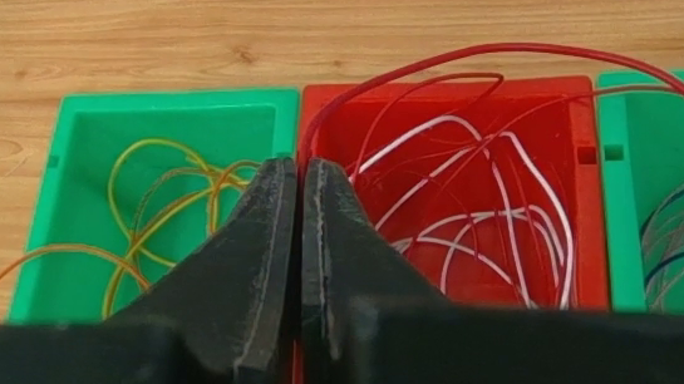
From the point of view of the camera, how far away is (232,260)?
99 mm

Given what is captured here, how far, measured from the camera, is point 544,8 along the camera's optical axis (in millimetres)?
428

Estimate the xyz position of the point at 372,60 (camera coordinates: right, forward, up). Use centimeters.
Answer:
(1.6, 44.1, 7.3)

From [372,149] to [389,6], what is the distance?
0.414 feet

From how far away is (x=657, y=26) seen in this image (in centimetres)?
41.0

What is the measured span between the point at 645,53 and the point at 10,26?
386mm

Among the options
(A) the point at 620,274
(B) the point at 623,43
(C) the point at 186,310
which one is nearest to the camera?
(C) the point at 186,310

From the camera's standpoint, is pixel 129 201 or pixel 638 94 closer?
pixel 638 94

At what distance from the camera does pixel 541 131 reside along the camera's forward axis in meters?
0.336

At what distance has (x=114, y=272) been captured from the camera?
0.402 m

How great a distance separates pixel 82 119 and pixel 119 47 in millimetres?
125

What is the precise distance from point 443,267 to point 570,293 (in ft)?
0.286

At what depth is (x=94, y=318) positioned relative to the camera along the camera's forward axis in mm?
387

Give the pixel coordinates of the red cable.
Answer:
(561,52)

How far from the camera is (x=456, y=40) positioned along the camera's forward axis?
0.434 meters

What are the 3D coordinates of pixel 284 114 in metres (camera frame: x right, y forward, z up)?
(-0.025, 0.350, 0.034)

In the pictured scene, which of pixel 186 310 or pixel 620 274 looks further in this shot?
pixel 620 274

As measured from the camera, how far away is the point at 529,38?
42.4 centimetres
